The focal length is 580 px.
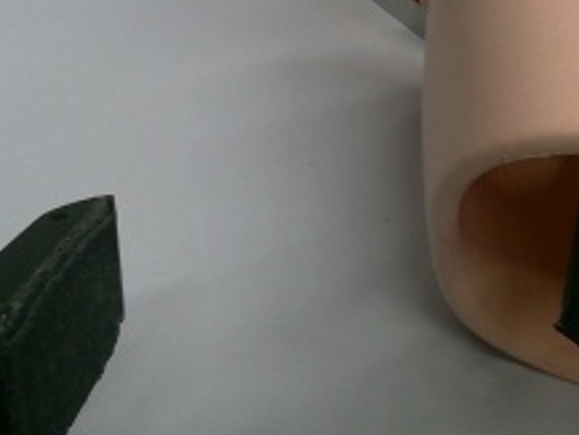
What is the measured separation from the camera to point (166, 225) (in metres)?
0.159

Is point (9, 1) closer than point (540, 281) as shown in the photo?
No

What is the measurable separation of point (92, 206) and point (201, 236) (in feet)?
0.225

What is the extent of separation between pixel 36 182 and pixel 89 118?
0.106ft

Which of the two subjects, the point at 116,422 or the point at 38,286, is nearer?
the point at 38,286

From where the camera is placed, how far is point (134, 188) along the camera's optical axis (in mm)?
167

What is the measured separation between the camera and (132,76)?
20.4 centimetres

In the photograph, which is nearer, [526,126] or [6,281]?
[6,281]

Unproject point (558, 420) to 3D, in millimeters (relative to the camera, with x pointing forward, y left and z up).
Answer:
(134, -62, -46)

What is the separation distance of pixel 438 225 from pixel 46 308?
0.240ft

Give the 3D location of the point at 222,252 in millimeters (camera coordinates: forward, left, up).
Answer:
(155, 18, -9)

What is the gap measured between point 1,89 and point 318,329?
13.2 centimetres

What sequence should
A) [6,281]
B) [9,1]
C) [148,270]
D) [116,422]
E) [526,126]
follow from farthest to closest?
[9,1] → [148,270] → [116,422] → [526,126] → [6,281]

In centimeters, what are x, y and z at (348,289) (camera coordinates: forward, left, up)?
(15.2, -1.5, -1.9)

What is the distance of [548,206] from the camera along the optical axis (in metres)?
0.167

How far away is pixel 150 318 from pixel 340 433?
5.1 cm

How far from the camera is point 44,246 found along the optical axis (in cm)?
7.9

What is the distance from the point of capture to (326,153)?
18.9 cm

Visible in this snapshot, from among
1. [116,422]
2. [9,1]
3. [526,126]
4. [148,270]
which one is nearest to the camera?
[526,126]

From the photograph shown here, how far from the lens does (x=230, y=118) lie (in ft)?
0.639

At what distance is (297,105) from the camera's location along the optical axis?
0.204 meters

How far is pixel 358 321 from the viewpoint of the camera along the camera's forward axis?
146mm

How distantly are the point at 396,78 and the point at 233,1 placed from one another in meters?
0.083
